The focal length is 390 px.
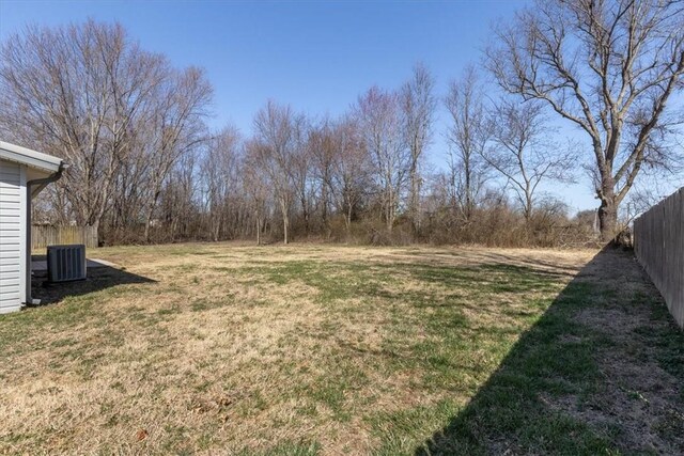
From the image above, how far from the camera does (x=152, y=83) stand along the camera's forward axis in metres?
25.7

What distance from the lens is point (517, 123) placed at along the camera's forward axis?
23844 mm

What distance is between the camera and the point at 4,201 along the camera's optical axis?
5523mm

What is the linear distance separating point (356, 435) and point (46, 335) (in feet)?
13.2

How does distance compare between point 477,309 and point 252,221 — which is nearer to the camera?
point 477,309

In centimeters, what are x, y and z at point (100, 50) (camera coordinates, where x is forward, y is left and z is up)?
(2344, 1440, 1060)

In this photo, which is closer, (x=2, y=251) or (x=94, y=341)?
(x=94, y=341)

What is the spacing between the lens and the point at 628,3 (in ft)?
52.7

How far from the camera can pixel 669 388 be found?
2828 mm

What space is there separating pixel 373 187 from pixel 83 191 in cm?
1765

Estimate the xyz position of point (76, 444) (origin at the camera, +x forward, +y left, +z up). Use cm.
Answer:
(223, 151, -123)

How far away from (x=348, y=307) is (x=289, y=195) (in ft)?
72.0

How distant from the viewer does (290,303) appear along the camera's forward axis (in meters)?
6.07

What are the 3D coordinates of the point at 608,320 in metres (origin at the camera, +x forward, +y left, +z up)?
(4.78, -3.25, -1.13)

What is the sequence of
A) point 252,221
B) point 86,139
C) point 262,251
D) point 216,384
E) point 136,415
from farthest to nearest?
1. point 252,221
2. point 86,139
3. point 262,251
4. point 216,384
5. point 136,415

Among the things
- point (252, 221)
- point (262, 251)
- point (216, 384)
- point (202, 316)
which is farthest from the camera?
point (252, 221)

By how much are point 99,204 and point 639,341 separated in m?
26.8

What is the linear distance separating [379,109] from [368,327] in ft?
74.1

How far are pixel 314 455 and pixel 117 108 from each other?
27.4 metres

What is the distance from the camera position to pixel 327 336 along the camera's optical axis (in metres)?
4.32

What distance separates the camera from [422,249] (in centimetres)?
1880

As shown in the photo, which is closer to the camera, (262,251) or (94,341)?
(94,341)

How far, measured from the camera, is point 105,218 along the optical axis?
26.4 m
